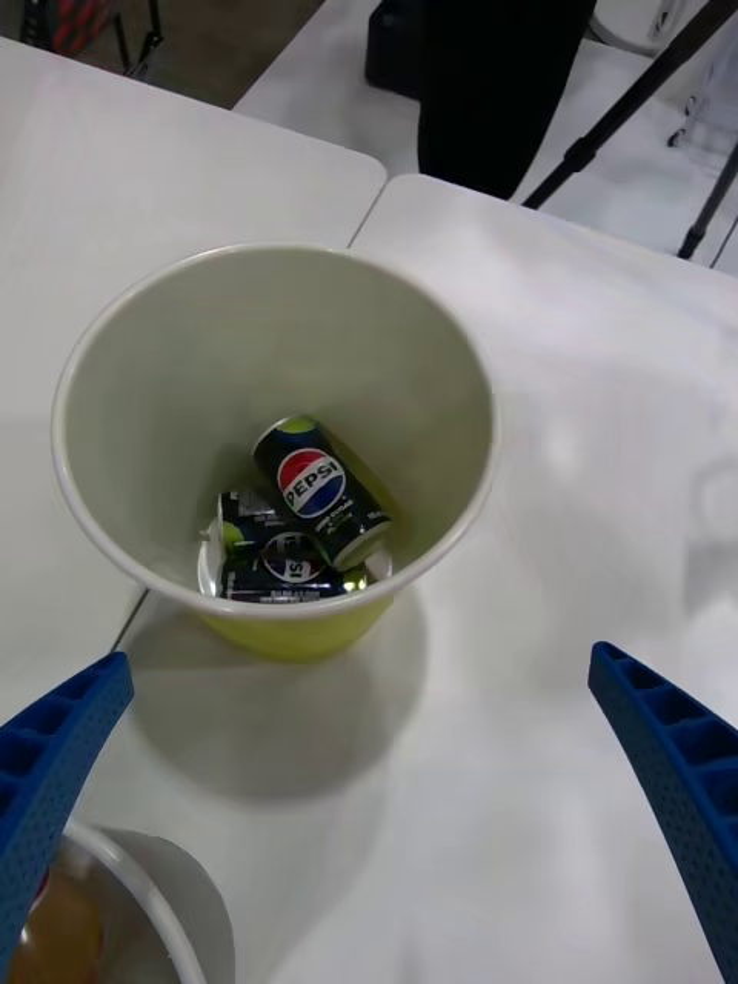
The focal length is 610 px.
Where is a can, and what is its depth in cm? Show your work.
Position in the image: (322, 494)
Edges: (272, 428), (369, 554)
Size in the image = √((369 - 272)² + (554 - 428)²) = 159 px
Real size ≈ 11.2 cm
Depth = focal length × real size / size in the image = 610 × 11.2 / 159 = 43.0 cm
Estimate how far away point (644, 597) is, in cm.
49.4
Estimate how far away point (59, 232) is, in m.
0.635
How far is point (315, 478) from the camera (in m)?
0.403
